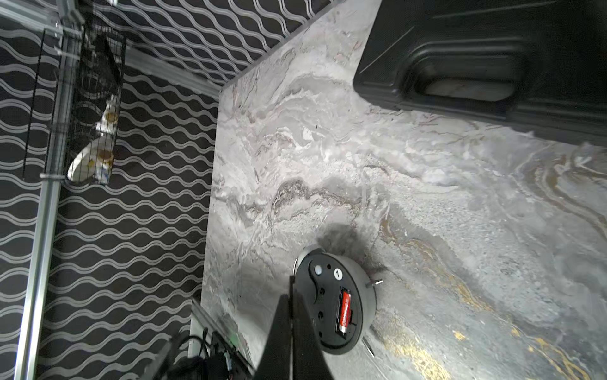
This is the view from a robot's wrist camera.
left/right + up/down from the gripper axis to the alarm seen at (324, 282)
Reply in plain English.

The alignment correction needed for the alarm seen at (324, 282) in gripper coordinates is 41 mm right and 156 mm down.

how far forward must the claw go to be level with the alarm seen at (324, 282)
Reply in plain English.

The axial distance from the jaws to the alarm seen at (324, 282) is 147 mm.

